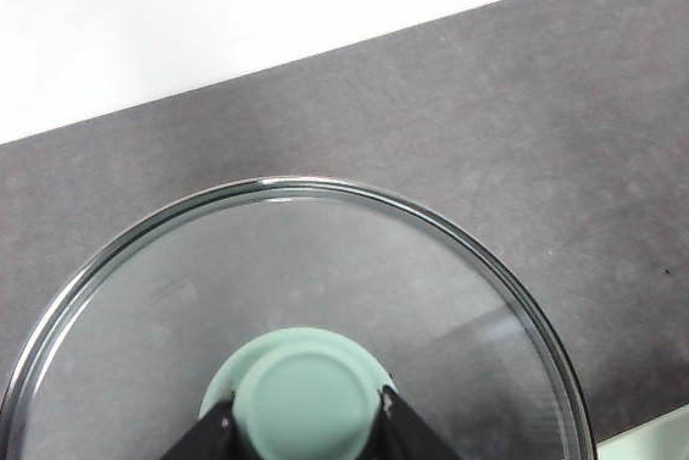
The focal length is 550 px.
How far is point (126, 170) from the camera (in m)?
0.443
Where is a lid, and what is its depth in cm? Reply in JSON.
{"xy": [509, 421], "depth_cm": 35.4}
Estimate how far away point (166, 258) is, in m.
0.171
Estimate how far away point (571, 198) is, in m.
0.434
